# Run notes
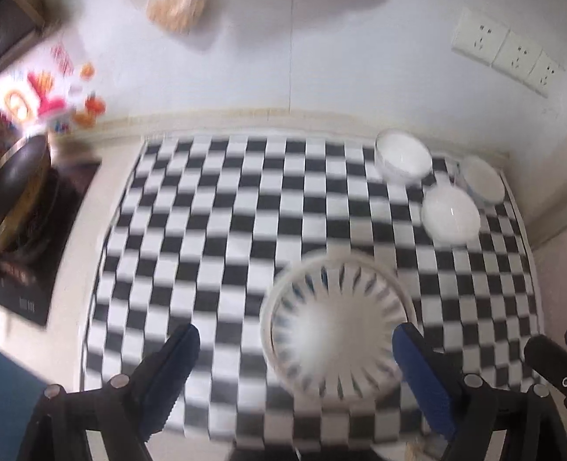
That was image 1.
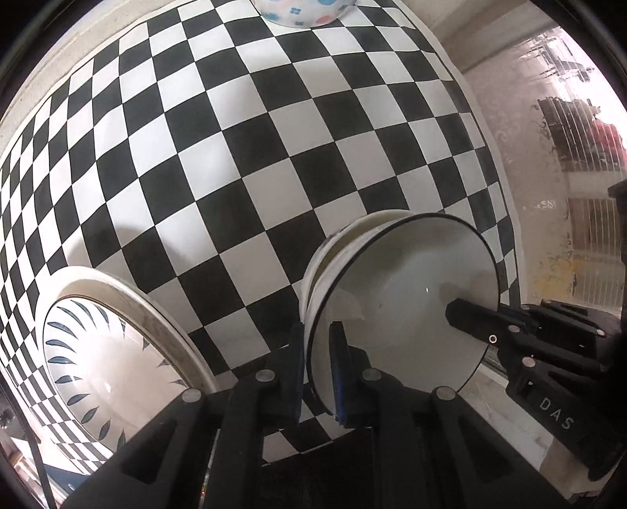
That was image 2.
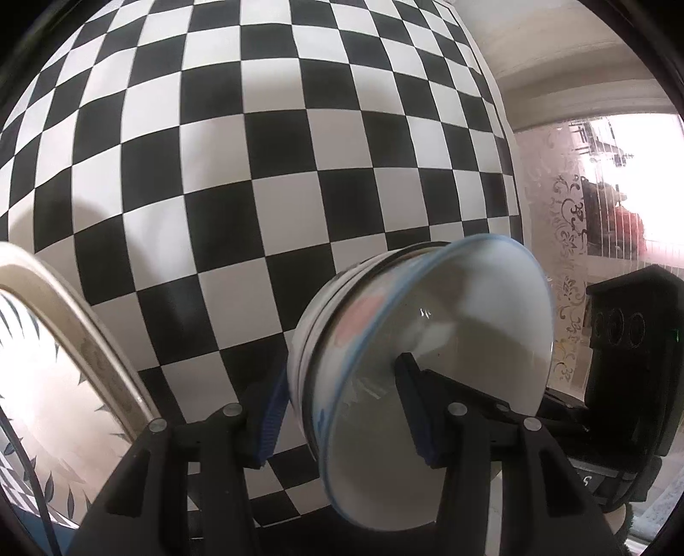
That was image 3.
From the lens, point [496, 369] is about 131mm away.
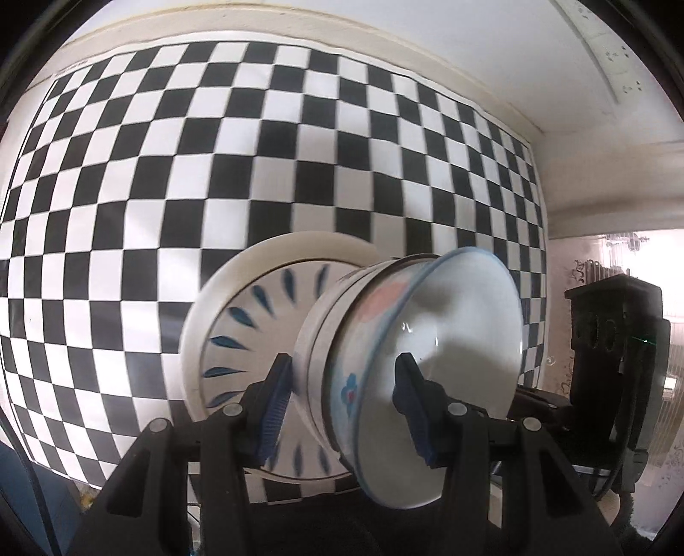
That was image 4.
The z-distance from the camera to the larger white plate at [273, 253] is 169mm.
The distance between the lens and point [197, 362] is 149mm.
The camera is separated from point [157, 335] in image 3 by 112mm.
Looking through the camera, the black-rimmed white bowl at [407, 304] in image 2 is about 165mm away.
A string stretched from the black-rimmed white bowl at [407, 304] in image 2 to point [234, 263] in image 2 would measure 130mm.
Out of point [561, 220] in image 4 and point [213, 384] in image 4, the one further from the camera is point [561, 220] in image 4.
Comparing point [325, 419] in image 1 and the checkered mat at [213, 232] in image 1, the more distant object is the checkered mat at [213, 232] in image 1.
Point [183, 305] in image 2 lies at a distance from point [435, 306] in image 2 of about 191mm.
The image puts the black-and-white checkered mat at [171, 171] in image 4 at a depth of 174mm.
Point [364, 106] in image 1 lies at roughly 459mm from the camera.
